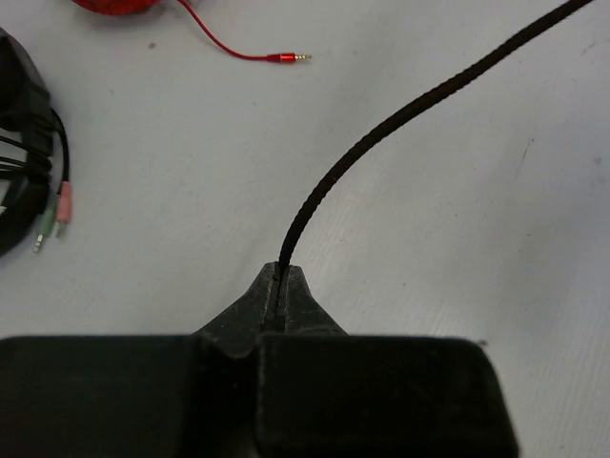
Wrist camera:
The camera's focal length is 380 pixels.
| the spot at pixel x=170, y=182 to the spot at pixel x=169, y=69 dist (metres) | 0.108 |
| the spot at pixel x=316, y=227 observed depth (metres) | 0.277 |
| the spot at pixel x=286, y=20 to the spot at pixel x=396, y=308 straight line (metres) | 0.265 |
